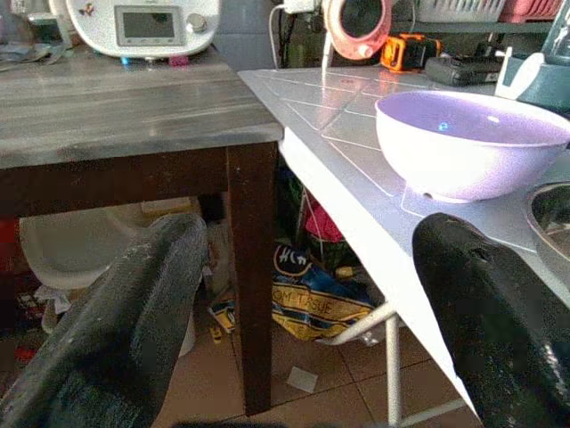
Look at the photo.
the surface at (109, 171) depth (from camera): 0.413m
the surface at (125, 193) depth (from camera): 0.438m
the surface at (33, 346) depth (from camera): 0.920m
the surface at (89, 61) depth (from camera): 0.691m
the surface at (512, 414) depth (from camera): 0.061m
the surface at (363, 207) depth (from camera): 0.279m
